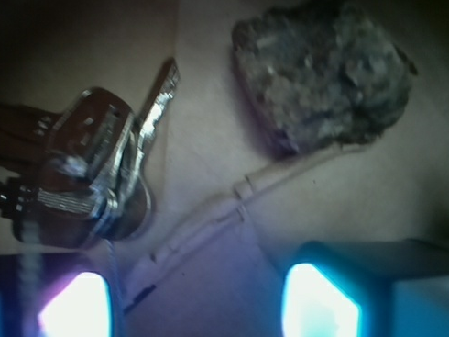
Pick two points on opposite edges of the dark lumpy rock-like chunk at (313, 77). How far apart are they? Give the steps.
Actual span: about 2.6 cm
Opposite edges: (253, 102), (394, 45)
Span in the image = sqrt((394 - 253)^2 + (102 - 45)^2) = 152 px
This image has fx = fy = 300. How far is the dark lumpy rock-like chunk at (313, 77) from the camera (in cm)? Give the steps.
Depth = focal length * actual span / span in the image = 300 * 2.6 / 152 = 5.1 cm
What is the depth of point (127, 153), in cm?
8.2
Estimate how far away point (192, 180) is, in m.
0.082
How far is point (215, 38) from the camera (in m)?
0.081
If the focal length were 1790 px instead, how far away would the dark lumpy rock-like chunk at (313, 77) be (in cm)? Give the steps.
Depth = focal length * actual span / span in the image = 1790 * 2.6 / 152 = 30.6 cm
